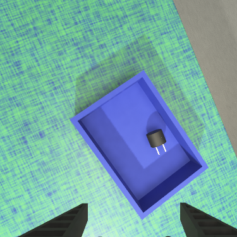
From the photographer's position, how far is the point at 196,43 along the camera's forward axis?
3.397 feet

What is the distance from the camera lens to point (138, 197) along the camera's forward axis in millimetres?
368

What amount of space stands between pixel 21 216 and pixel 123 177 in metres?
0.17

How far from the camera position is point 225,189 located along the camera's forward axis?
1.253 feet

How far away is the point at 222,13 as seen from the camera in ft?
3.42

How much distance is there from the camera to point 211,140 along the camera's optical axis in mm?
379

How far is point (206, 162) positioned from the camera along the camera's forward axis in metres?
0.38

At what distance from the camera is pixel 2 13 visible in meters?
0.35

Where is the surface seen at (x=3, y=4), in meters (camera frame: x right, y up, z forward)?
(-0.181, 0.181, 0.354)

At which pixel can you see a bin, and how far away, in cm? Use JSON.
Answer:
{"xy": [132, 146], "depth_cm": 36.7}

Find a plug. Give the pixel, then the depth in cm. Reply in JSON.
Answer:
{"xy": [156, 139], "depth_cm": 34.1}

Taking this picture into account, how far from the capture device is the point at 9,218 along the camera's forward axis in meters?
0.36

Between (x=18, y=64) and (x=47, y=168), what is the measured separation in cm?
17.5

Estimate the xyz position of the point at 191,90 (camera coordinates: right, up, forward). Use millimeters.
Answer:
(134, 52, 376)
